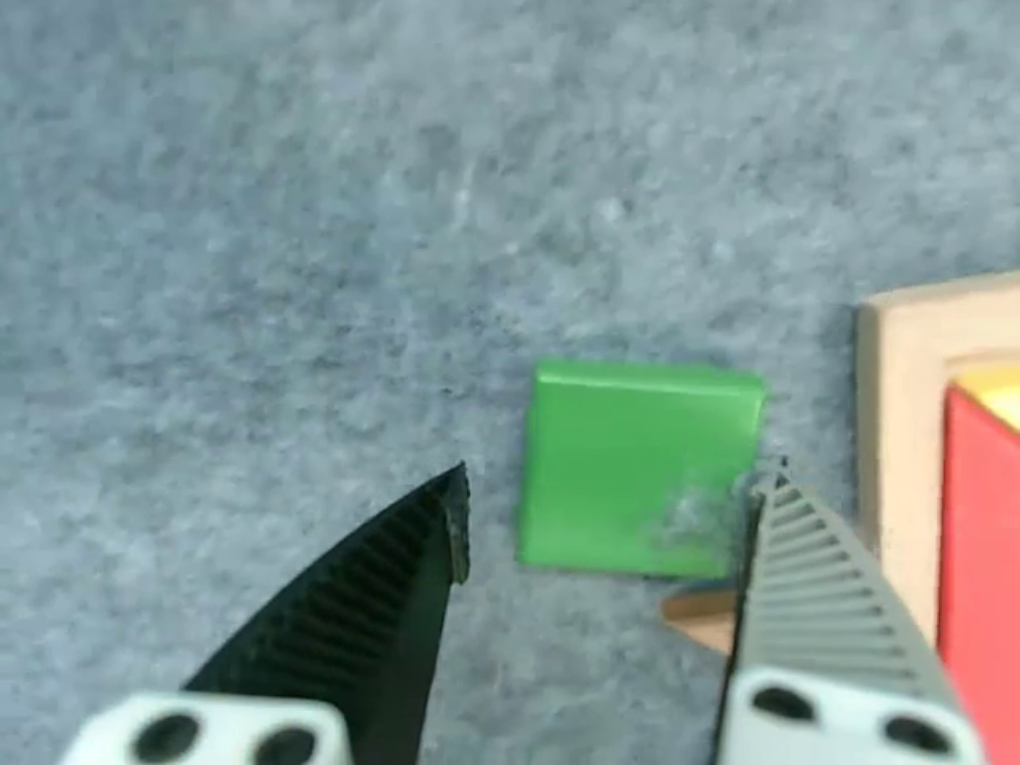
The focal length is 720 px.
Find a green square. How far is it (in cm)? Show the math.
Pixel: (628, 439)
Endpoints: (526, 459), (744, 474)
Size in the image = √((744 - 526)² + (474 - 459)²) = 219 px
True size ≈ 3.4 cm
Distance from the camera = focal length · true size / size in the image = 720 · 3.4 / 219 = 11.2 cm
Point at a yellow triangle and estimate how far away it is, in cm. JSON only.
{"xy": [993, 389], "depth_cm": 10.6}
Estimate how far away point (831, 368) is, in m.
0.116
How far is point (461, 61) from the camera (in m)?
0.101
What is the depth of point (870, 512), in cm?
11.9
